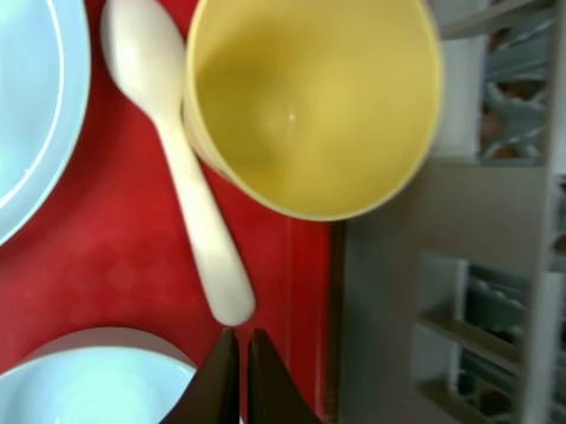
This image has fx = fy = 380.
Is the surface at (86, 375) out past 0.35 m from the camera? Yes or no? no
Compute the depth of the surface at (73, 223) in camera coordinates. Reply in plain English. It's 0.159 m away.
closer to camera: the surface at (113, 24) or the surface at (364, 258)? Reply in plain English. That's the surface at (113, 24).
